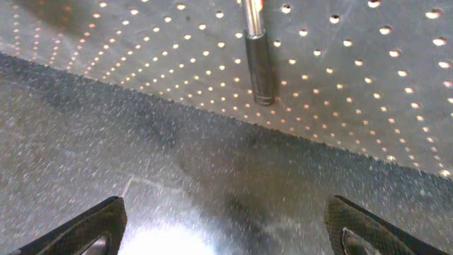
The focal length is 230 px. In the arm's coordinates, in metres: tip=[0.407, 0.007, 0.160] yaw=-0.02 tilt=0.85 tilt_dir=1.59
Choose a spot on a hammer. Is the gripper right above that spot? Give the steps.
Hammer: at (257, 52)
Going straight down, the gripper lands at: (231, 209)
Offset right in the picture ~ 0.017 m
Offset up in the picture ~ 0.095 m
Picture right, in the arm's axes = (cos(yaw), sin(yaw)) = (cos(-0.02), sin(-0.02)) = (1.000, -0.020)
Picture up, in the arm's axes = (-sin(yaw), cos(yaw)) = (0.020, 1.000)
Move = offset right * picture right + offset up * picture up = 0.017 * (1.000, -0.020) + 0.095 * (0.020, 1.000) = (0.019, 0.095) m
Target = tip + move = (0.407, 0.007) + (0.019, 0.095) = (0.426, 0.102) m
Length of the move = sqrt(0.019**2 + 0.095**2) = 0.097 m
Lined up (within 0.02 m)? 0.097 >= 0.02, so no
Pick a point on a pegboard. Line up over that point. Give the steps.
Pegboard: at (368, 92)
Going straight down, the gripper lands at: (231, 209)
Offset right in the picture ~ 0.096 m
Offset up in the picture ~ 0.078 m
Picture right, in the arm's axes = (cos(yaw), sin(yaw)) = (cos(-0.02), sin(-0.02)) = (1.000, -0.020)
Picture up, in the arm's axes = (-sin(yaw), cos(yaw)) = (0.020, 1.000)
Move = offset right * picture right + offset up * picture up = 0.096 * (1.000, -0.020) + 0.078 * (0.020, 1.000) = (0.098, 0.076) m
Target = tip + move = (0.407, 0.007) + (0.098, 0.076) = (0.505, 0.083) m
Length of the move = sqrt(0.098**2 + 0.076**2) = 0.124 m
Already lined up (within 0.02 m)? 0.124 >= 0.02, so no
